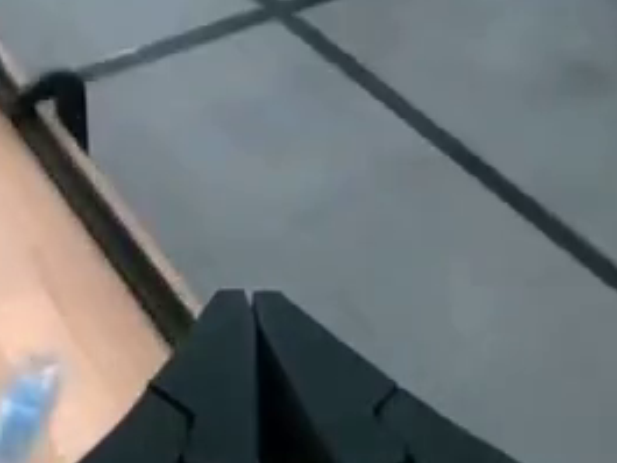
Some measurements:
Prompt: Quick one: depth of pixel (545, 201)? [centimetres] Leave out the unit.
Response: 196.9

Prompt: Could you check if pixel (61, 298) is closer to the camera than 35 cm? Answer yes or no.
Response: no

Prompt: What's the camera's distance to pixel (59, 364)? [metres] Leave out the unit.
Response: 0.497

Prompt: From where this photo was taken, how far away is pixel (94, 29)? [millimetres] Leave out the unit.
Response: 2130

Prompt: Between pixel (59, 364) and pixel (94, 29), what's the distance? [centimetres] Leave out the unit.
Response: 183.0

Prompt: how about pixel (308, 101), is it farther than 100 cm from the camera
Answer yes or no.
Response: yes

